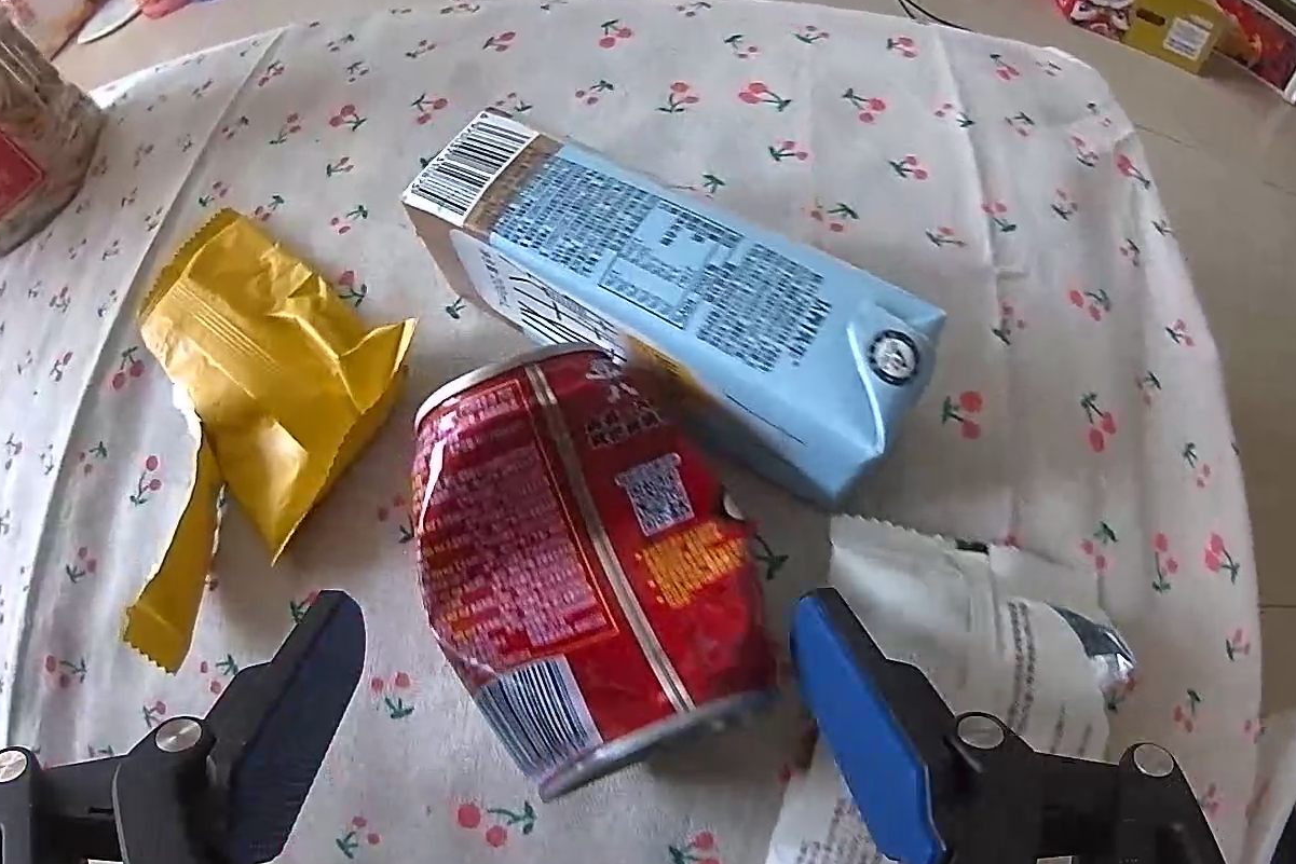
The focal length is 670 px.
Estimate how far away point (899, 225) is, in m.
0.173
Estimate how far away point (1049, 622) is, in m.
0.114
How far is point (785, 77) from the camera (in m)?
0.202
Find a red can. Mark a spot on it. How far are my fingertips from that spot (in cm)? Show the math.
Where the fingertips would meet: pixel (585, 608), depth ≈ 12.9 cm
Red can: pixel (587, 573), depth ≈ 11.9 cm
Ahead = object depth − fingertip depth = 11.9 − 12.9 = -1.0 cm
Right of the fingertips ≈ 0.0 cm
Down from the fingertips ≈ -1.0 cm
Total distance = √(ahead² + right² + down²) = √((-1.0)² + 0.0² + (-1.0)²) = 1.4 cm
